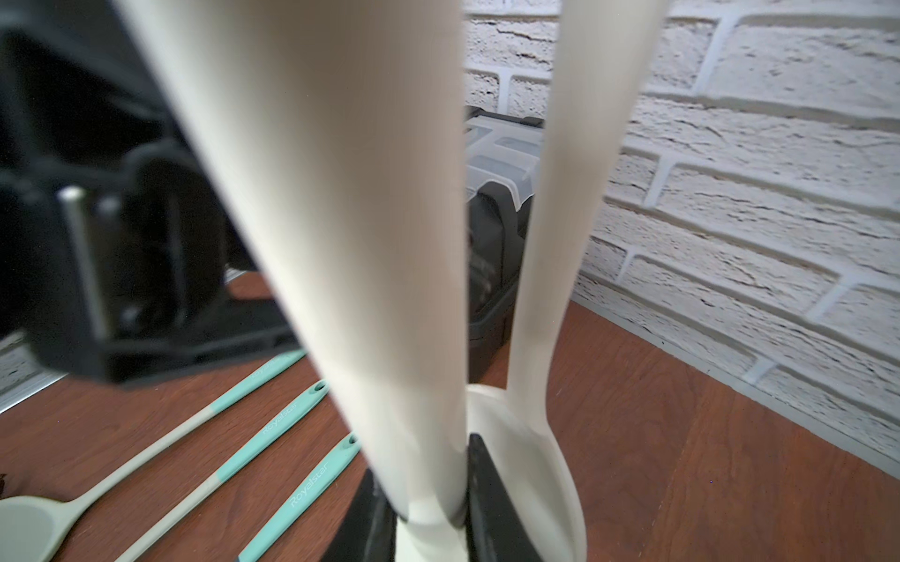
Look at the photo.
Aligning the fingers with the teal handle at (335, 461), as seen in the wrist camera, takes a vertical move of 16 centimeters down.
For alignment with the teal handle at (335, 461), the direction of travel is left.
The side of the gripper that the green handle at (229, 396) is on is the left.
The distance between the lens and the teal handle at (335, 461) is 27 centimeters.
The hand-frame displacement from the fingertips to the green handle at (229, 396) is 21 centimeters left, 16 centimeters down and 17 centimeters forward.
